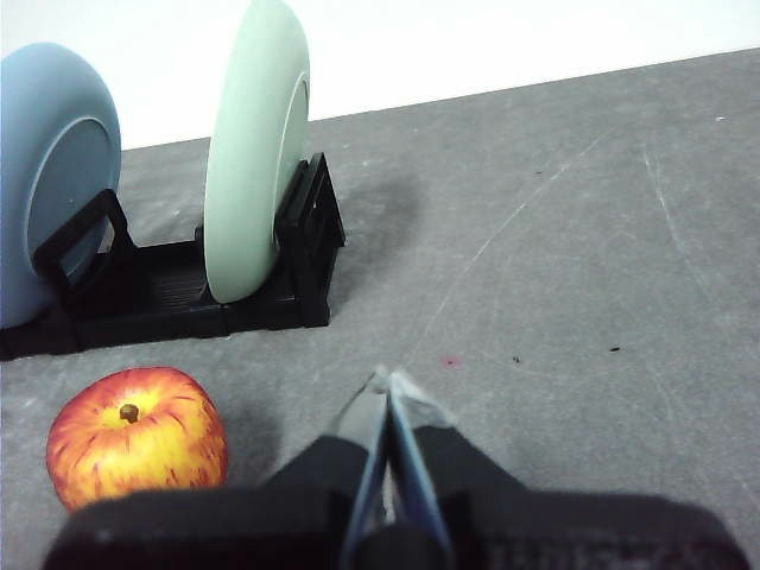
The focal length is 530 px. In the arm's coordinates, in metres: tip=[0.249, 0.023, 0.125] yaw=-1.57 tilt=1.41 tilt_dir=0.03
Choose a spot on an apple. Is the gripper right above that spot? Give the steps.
Apple: at (137, 451)
Where the gripper would land: below the picture
Gap right in the picture ≈ -0.107 m
Gap up in the picture ≈ 0.044 m
Picture right, in the arm's axes = (cos(yaw), sin(yaw)) = (cos(-1.57), sin(-1.57)) = (0.001, -1.000)
Picture up, in the arm's axes = (-sin(yaw), cos(yaw)) = (1.000, 0.001)
Move = gap right × picture right + gap up × picture up = -0.107 × (0.001, -1.000) + 0.044 × (1.000, 0.001) = (0.044, 0.107) m
Goal = tip + move = (0.249, 0.023) + (0.044, 0.107) = (0.293, 0.130) m
Length of the move = √(0.044² + 0.107²) = 0.116 m
Lined up (within 0.02 m)? 0.116 ≥ 0.02, so no
